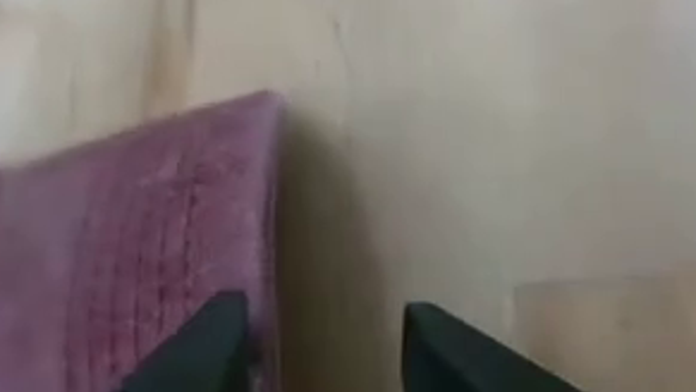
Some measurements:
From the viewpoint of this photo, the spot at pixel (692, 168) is 12.2 centimetres away.
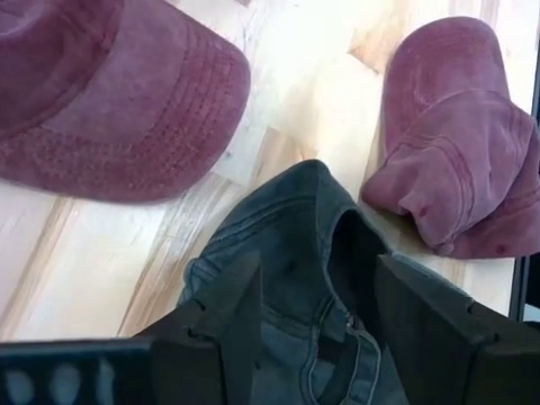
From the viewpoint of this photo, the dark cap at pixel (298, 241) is 23.6 centimetres away.
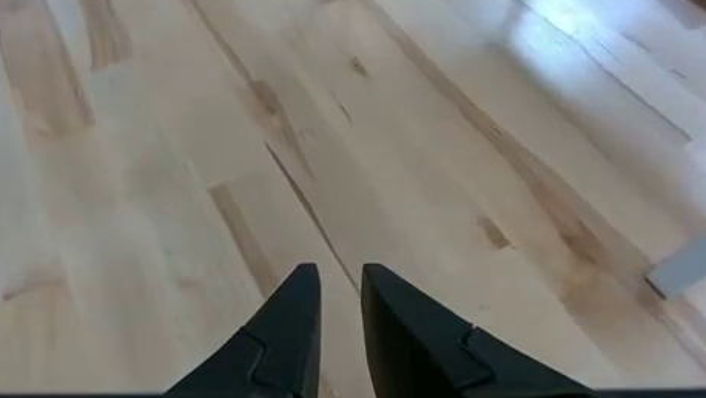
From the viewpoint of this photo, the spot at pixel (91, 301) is 24.5 centimetres away.
